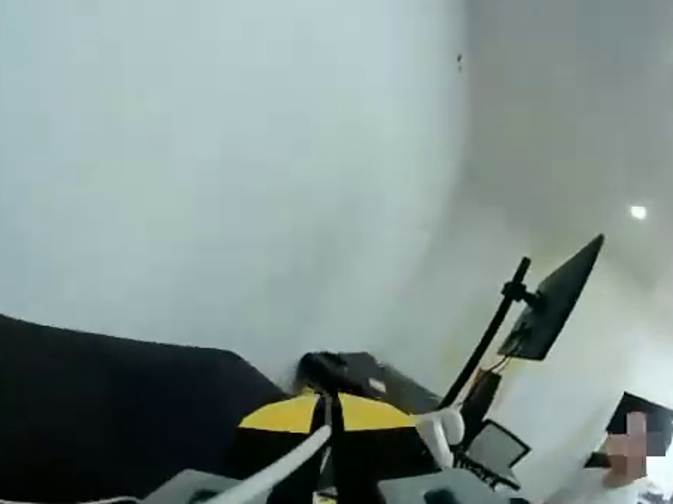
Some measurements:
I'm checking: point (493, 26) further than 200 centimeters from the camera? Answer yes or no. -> no
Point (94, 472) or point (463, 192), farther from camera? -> point (463, 192)
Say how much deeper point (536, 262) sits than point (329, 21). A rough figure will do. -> 159 centimeters
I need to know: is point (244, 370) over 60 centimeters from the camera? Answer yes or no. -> yes
